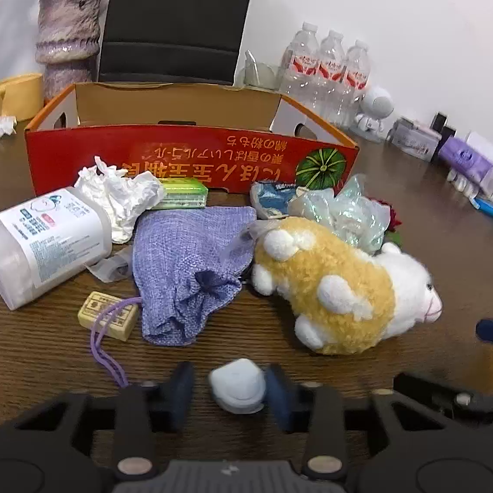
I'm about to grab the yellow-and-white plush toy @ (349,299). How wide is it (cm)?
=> Around 6.6 centimeters, I'd say.
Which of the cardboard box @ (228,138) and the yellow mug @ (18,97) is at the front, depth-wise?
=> The cardboard box.
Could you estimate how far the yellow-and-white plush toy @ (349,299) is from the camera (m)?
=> Estimated at 0.162 meters.
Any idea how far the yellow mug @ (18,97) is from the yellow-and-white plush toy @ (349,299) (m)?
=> Around 0.593 meters, point to point.
